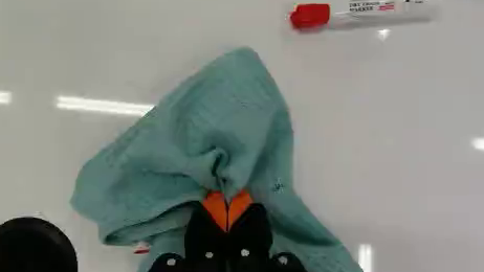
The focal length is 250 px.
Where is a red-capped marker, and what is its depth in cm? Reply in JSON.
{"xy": [307, 17], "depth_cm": 20.4}
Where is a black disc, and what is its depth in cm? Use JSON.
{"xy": [28, 266], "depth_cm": 21.4}
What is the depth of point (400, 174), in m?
0.213
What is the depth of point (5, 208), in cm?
21.8
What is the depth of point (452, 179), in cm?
21.2
